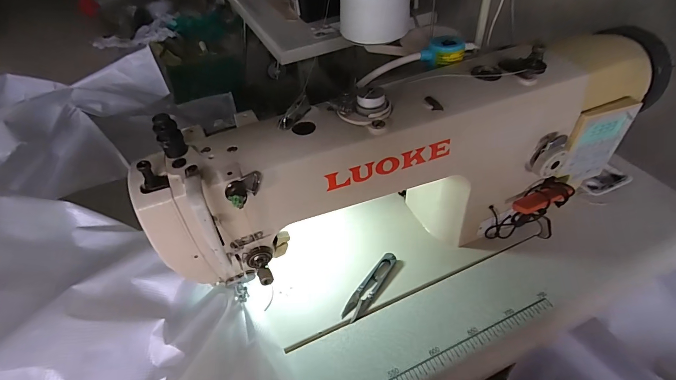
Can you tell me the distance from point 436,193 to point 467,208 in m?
0.049

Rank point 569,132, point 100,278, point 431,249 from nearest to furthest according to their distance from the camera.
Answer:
point 100,278 → point 569,132 → point 431,249

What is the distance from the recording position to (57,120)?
3.546 feet

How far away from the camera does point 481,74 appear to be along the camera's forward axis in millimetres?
359

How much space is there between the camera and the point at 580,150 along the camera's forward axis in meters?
0.420

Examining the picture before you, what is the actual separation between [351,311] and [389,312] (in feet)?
0.148

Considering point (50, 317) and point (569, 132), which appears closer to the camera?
point (50, 317)

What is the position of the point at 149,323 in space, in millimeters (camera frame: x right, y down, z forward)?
(-199, 142, 370)

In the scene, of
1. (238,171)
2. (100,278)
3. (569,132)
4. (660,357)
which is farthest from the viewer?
(660,357)

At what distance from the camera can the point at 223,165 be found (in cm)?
28.3

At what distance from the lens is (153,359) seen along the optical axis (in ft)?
1.192

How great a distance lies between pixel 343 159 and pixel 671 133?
98.2 centimetres

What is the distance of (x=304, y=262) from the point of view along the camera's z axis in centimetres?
47.6

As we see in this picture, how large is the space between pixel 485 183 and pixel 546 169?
0.213ft

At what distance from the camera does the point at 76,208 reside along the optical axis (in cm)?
42.9

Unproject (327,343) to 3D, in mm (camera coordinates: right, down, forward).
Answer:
(-12, 173, 394)

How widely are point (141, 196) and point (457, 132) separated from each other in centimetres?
27.9

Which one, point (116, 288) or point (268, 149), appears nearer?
point (268, 149)

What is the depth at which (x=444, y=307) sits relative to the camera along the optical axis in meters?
0.421

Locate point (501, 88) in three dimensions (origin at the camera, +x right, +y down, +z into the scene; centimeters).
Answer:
(16.6, -10.3, 35.6)

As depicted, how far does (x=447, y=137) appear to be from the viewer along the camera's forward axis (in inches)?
13.03

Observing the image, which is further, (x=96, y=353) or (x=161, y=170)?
(x=96, y=353)

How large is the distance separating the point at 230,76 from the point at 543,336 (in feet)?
8.729
